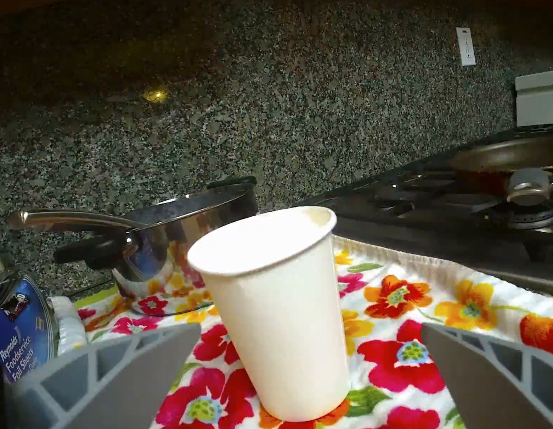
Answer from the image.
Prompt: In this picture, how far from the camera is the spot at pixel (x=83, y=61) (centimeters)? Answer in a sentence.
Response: It's roughly 53.3 centimeters from the lens.

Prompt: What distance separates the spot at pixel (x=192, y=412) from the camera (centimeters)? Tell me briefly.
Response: Around 20.9 centimeters.

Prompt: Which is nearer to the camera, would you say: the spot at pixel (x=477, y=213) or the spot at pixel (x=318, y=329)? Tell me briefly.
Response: The spot at pixel (x=318, y=329), I think.

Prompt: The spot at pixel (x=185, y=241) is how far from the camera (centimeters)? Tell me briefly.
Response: Roughly 34.7 centimeters from the viewpoint.

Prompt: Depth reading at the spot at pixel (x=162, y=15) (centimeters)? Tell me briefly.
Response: 57.9 centimeters, roughly.

